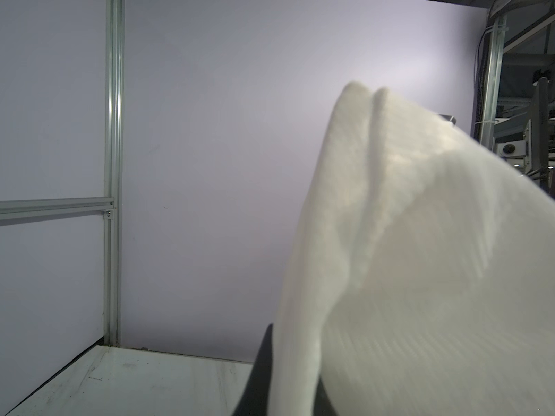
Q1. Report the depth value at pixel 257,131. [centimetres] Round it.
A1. 65 centimetres

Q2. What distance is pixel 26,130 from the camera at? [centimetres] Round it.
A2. 48 centimetres

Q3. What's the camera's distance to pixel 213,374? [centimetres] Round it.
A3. 61 centimetres

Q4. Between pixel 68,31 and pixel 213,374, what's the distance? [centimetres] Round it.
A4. 84 centimetres

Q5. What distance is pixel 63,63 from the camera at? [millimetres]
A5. 543 millimetres

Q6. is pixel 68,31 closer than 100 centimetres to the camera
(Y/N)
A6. Y

